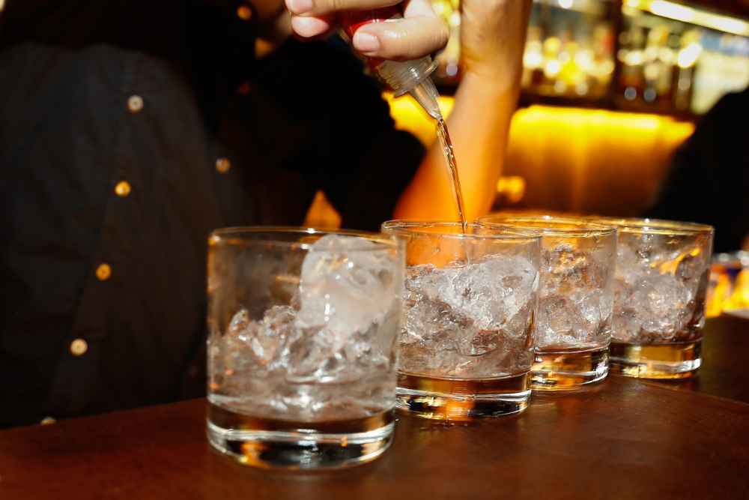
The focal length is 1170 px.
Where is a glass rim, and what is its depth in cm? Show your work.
Location: (296, 230)
Edge pixels: (208, 235), (398, 242)
Apparent size = √((398 − 208)² + (242 − 235)²) = 190 px
Physical size ≈ 8.0 cm
Distance from the camera = focal length × physical size ÷ apparent size = 1170 × 8.0 ÷ 190 = 49.3 cm
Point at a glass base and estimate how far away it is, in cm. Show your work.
Location: (298, 439)
Edge pixels: (208, 438), (391, 442)
Apparent size = √((391 − 208)² + (442 − 438)²) = 183 px
Physical size ≈ 7.4 cm
Distance from the camera = focal length × physical size ÷ apparent size = 1170 × 7.4 ÷ 183 = 47.3 cm
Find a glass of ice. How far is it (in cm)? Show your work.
Location: (303, 344)
Edge pixels: (299, 468), (305, 229)
Apparent size = √((305 − 299)² + (468 − 229)²) = 239 px
Physical size ≈ 9.7 cm
Distance from the camera = focal length × physical size ÷ apparent size = 1170 × 9.7 ÷ 239 = 47.5 cm
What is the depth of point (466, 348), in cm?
53.8
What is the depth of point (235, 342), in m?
0.48
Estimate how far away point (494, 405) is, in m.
0.54
